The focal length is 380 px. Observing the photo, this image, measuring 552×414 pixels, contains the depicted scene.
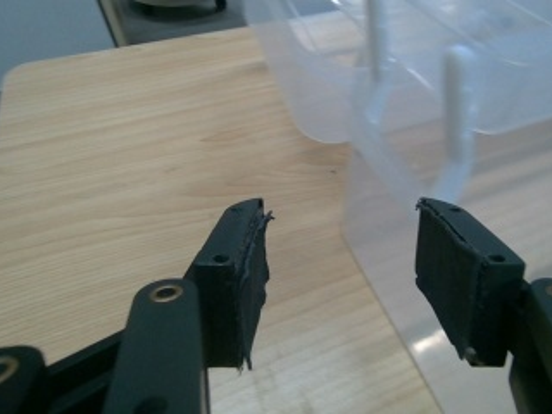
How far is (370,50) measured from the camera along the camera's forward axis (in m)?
0.17

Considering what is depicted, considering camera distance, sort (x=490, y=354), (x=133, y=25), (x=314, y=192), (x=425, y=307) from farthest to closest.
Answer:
(x=133, y=25) → (x=314, y=192) → (x=425, y=307) → (x=490, y=354)

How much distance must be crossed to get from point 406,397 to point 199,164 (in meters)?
0.21

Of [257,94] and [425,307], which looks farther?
[257,94]

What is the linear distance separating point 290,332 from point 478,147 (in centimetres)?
22.3

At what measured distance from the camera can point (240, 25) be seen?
1.68 m

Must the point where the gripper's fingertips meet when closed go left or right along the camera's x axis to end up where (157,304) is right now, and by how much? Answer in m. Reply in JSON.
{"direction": "left", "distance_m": 0.039}

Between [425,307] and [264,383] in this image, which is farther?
[425,307]

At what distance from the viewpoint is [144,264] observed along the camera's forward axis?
0.24 m

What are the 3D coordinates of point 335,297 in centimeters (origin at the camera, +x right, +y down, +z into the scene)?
(3.6, 5.5, 22.5)

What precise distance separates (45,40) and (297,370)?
140.3 centimetres

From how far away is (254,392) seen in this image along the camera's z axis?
0.19m

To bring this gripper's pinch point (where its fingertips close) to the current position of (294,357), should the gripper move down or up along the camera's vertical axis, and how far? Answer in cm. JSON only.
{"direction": "down", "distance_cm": 7.5}

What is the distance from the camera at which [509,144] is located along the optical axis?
304 mm

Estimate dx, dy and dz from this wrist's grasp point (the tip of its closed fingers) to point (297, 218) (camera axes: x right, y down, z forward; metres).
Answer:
(-0.003, 0.001, 0.152)

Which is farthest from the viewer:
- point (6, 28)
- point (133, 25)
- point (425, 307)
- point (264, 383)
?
point (133, 25)

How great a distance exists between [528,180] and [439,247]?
250mm

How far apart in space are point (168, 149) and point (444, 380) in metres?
0.26

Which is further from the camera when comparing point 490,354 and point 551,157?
point 551,157

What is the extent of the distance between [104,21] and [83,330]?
129.3 cm

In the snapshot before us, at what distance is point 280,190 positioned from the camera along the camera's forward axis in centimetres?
28.1

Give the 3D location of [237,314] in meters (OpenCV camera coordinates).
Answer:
(-0.008, 0.022, 0.075)

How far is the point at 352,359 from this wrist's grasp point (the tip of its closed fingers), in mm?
120

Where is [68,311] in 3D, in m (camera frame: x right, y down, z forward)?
(-0.121, 0.061, 0.228)

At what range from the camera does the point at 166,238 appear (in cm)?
25.7

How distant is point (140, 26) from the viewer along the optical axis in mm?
1694

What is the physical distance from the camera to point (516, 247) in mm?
241
